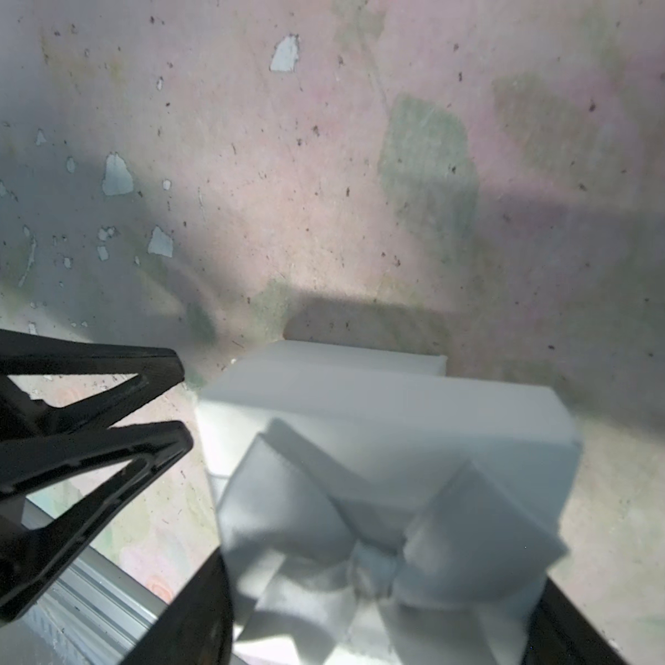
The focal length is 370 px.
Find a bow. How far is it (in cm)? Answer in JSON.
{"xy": [285, 530], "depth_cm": 7.0}
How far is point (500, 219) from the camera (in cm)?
11.9
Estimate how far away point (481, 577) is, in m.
0.064
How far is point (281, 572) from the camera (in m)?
0.073
